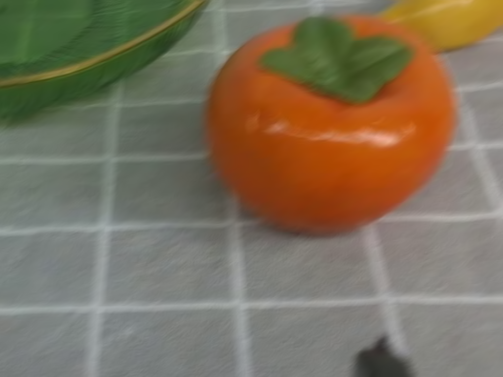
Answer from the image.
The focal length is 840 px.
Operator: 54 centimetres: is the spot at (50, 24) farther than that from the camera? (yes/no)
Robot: no
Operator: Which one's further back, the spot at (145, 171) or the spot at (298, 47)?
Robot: the spot at (145, 171)
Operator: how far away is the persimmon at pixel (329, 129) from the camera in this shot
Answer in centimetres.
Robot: around 25.7 centimetres
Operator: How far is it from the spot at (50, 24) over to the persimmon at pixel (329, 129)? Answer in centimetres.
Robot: around 20.6 centimetres
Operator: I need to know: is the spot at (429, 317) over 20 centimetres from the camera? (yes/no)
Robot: yes
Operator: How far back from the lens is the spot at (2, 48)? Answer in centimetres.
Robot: around 39.4 centimetres
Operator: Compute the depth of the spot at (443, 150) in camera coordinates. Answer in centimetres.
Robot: around 27.4 centimetres
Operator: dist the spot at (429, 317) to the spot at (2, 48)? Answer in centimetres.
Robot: around 23.9 centimetres
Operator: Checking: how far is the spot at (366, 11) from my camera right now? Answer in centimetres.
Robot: around 41.6 centimetres
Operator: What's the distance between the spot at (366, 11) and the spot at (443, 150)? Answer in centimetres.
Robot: around 16.0 centimetres
